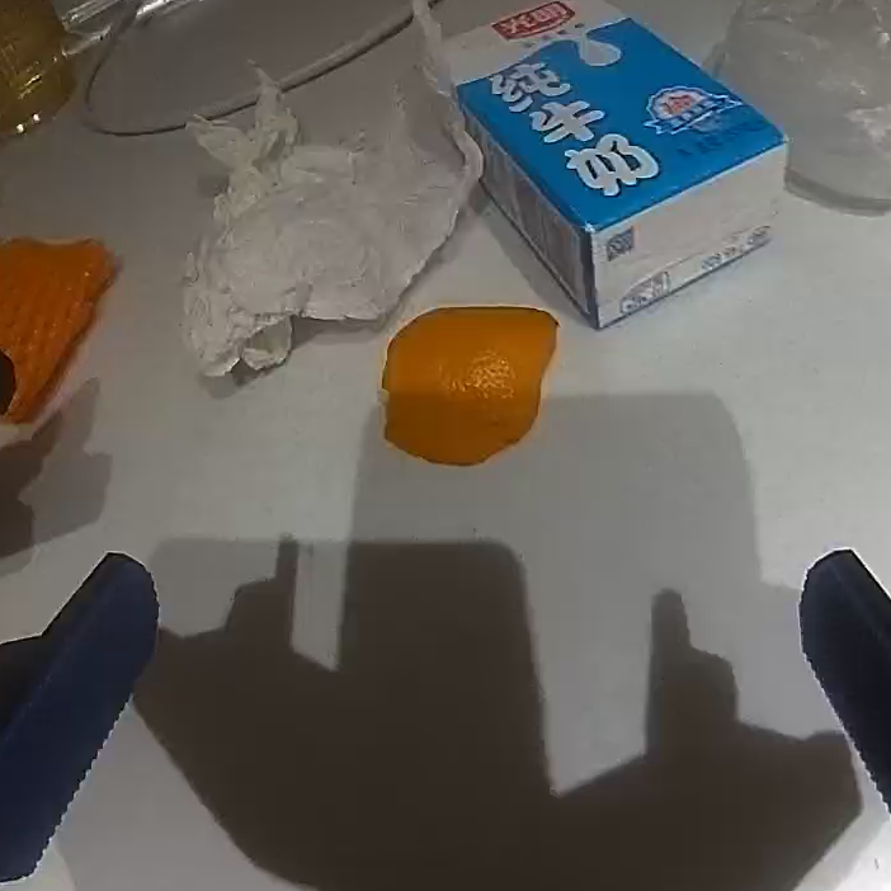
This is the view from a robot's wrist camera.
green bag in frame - No
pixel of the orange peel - <470, 382>
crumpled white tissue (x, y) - <309, 224>
